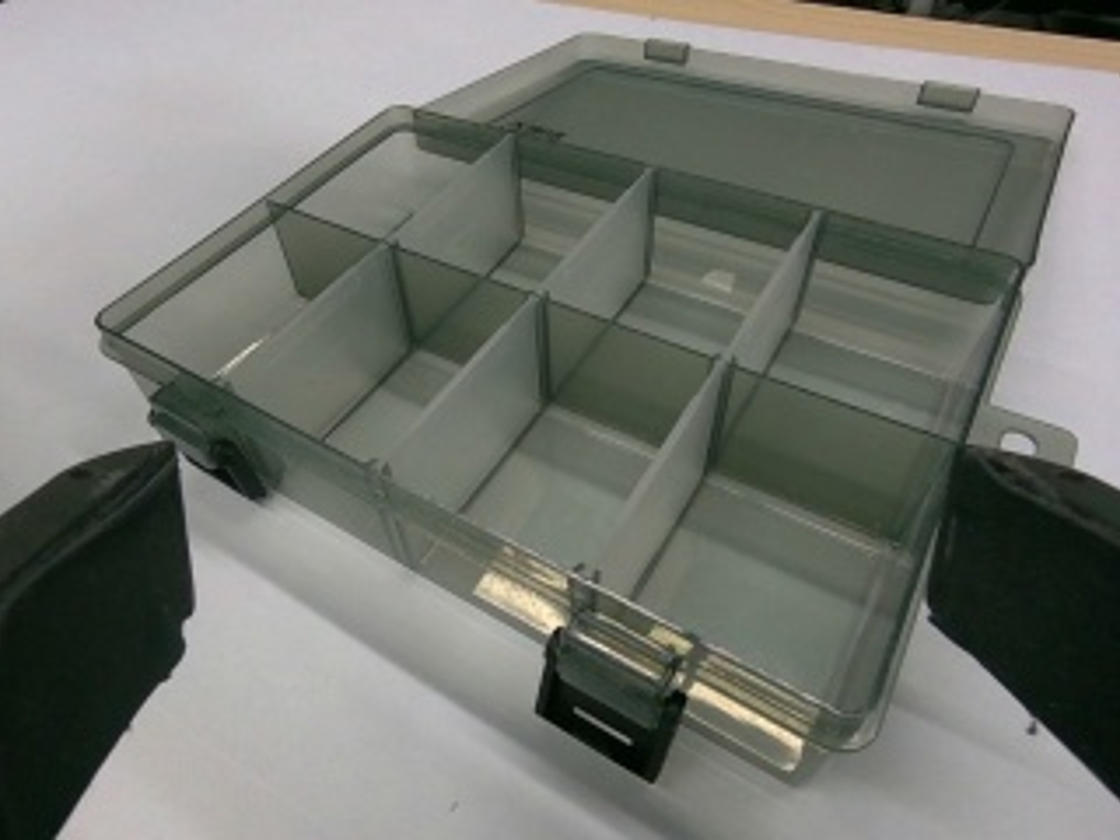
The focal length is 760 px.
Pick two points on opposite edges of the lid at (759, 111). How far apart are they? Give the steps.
True size ≈ 21.8 cm
Opposite edges: (539, 56), (1051, 186)
Size in pixels = √((1051 - 539)² + (186 - 56)²) = 528 px
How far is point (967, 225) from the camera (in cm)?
25.1
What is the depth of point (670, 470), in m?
0.158
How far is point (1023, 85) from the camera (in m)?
0.305
